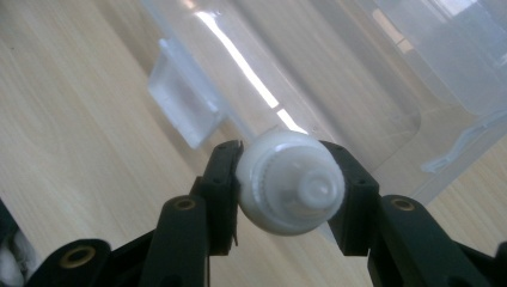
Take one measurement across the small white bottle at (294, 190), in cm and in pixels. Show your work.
Real size: about 3.2 cm
Edges: (249, 145), (325, 221)
Apparent size = sqrt((325 - 249)^2 + (221 - 145)^2) = 107 px
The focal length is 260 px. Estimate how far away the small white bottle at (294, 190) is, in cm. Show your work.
Depth = focal length * real size / apparent size = 260 * 3.2 / 107 = 7.8 cm
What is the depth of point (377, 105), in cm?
28.3
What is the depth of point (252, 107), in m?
0.273
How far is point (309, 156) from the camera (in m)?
0.073
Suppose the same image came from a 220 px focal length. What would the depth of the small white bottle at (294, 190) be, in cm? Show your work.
Depth = focal length * real size / apparent size = 220 * 3.2 / 107 = 6.6 cm
